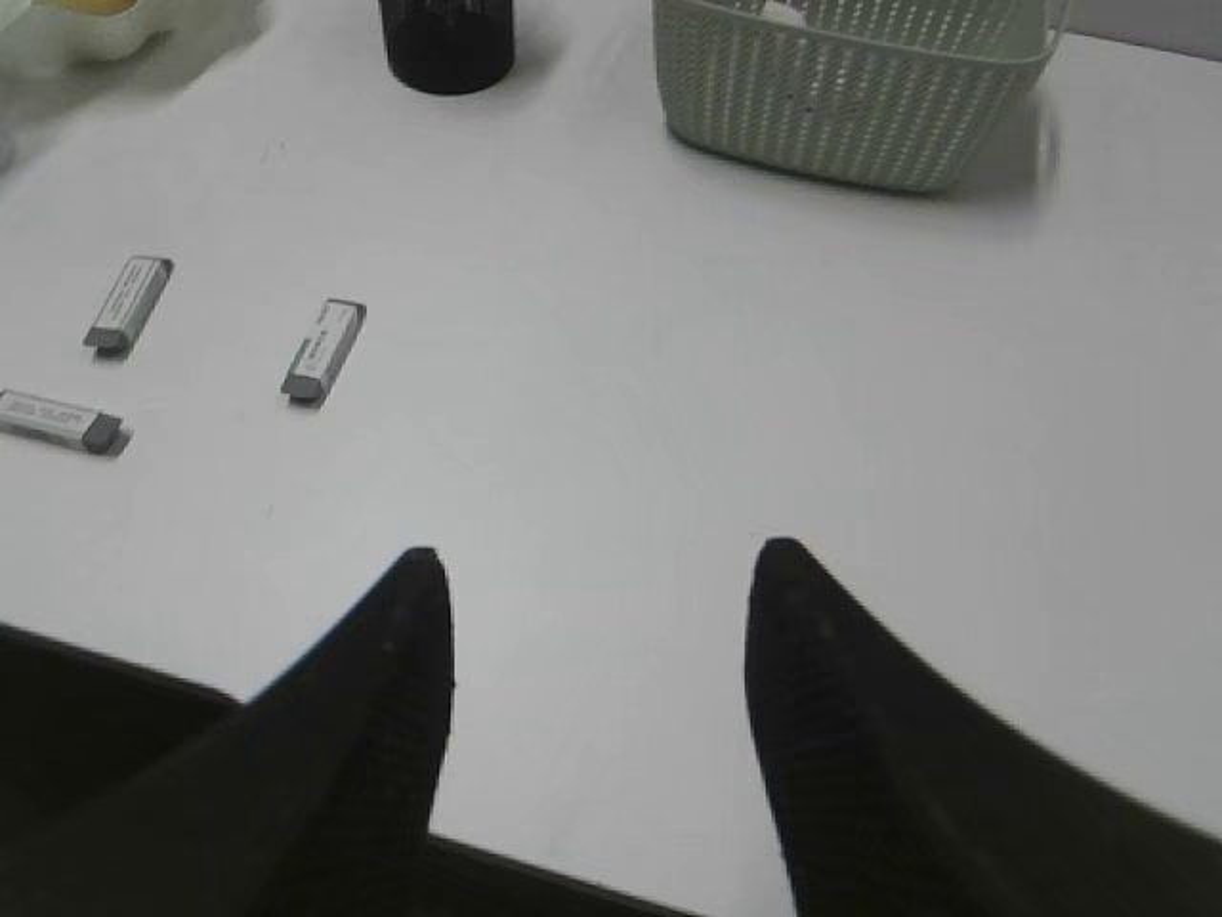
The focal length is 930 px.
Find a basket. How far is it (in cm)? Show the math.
Location: (881, 94)
Endpoints: (661, 96), (1022, 96)
Size in pixels = 1022 - 661 = 361 px
True size ≈ 17.8 cm
Distance = focal length × true size / size in pixels = 930 × 17.8 / 361 = 45.9 cm
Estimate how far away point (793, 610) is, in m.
0.10
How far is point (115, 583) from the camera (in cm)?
35.4
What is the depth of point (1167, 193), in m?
0.51
